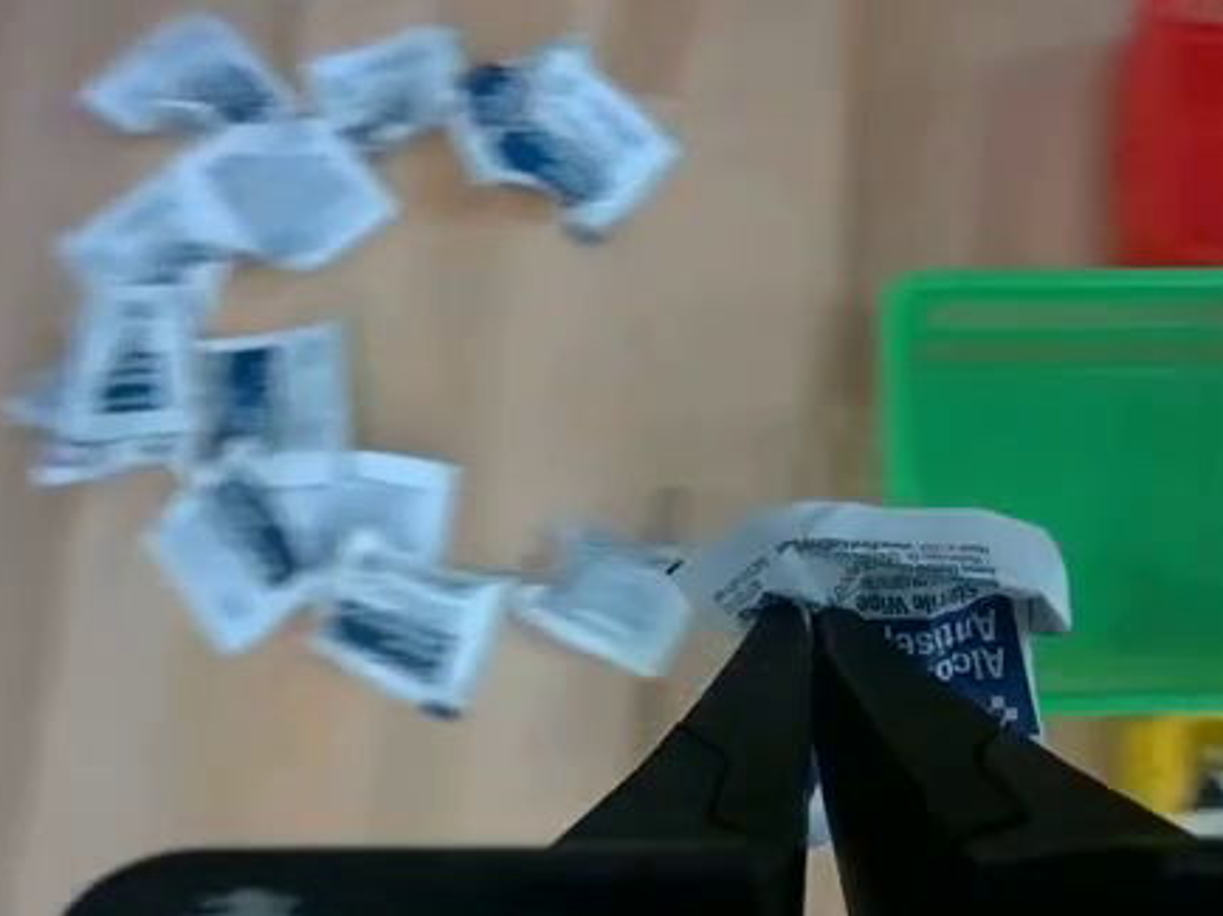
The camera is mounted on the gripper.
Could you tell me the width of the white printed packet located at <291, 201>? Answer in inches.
Approximately 2.1 inches.
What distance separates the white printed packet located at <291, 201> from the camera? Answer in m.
Approximately 0.286 meters.
